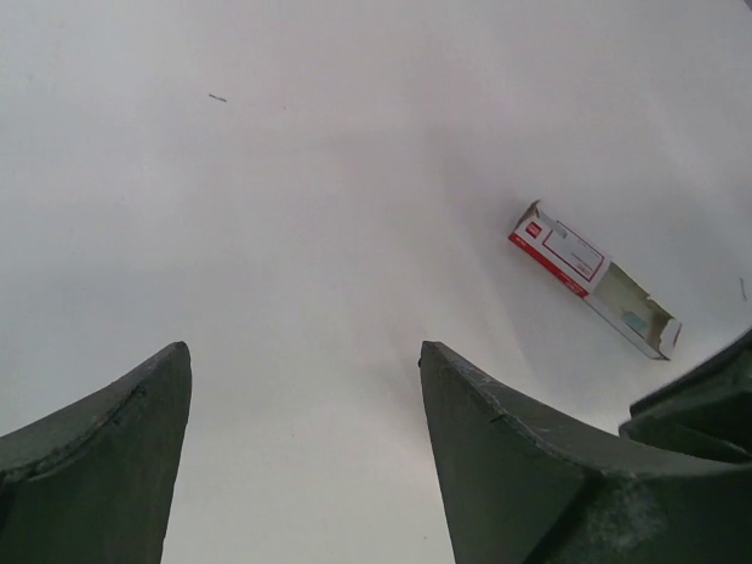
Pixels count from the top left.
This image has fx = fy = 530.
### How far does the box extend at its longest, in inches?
5.5 inches.

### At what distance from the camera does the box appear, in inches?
14.3 inches.

